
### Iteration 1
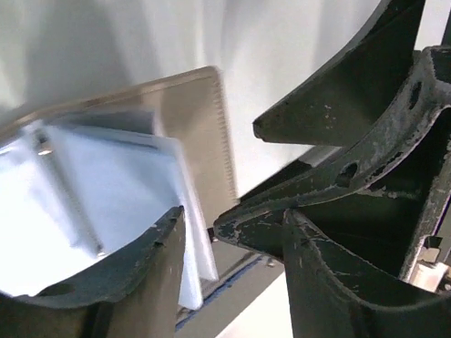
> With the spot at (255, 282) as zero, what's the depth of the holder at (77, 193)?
-7.3 inches

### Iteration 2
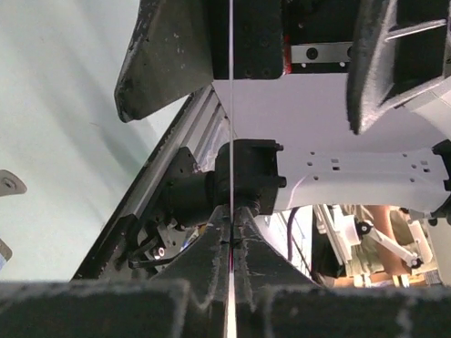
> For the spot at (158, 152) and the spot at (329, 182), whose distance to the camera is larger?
the spot at (158, 152)
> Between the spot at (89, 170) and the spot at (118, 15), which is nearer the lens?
the spot at (89, 170)
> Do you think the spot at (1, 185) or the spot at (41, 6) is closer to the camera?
the spot at (1, 185)

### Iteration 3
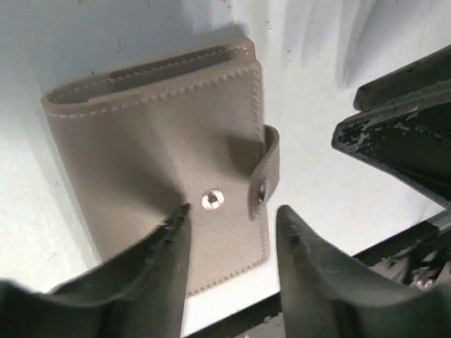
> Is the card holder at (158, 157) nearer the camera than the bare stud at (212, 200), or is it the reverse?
the card holder
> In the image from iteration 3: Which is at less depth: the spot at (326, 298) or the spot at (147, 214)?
the spot at (326, 298)
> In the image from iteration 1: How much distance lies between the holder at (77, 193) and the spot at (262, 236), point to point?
3.6 inches
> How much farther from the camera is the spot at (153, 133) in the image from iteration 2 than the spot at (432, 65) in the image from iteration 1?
17.1 inches
